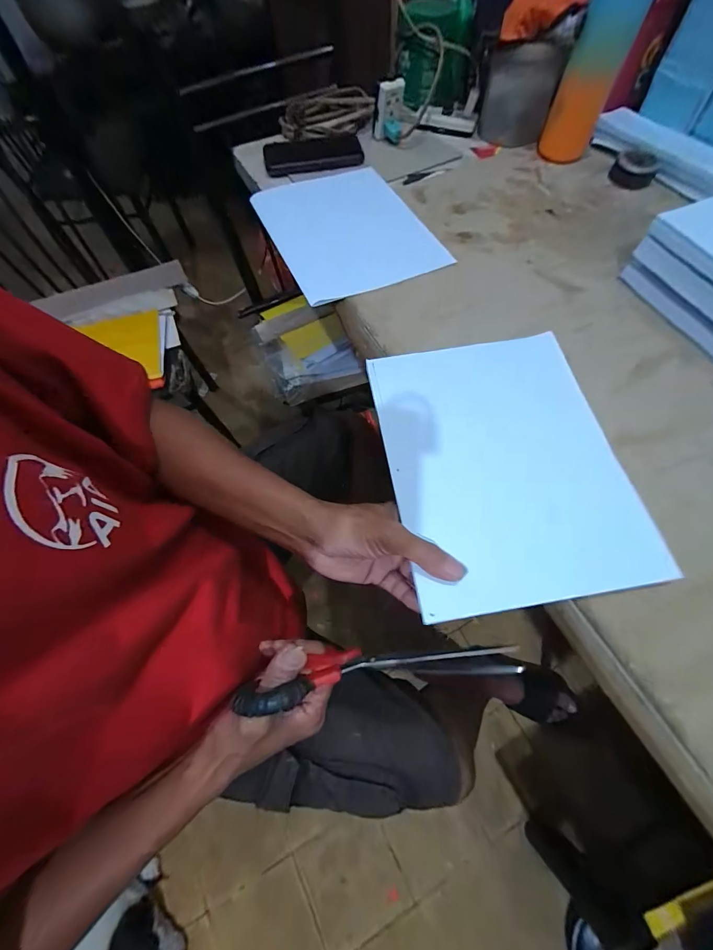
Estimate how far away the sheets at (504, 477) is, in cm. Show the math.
Opposite edges: (489, 342), (550, 604)
Real span: about 26.1 cm
Apparent span = sqrt((550 - 489)^2 + (604 - 342)^2) = 269 px
Focal length: about 350 px
Depth = focal length * real span / apparent span = 350 * 26.1 / 269 = 34.0 cm
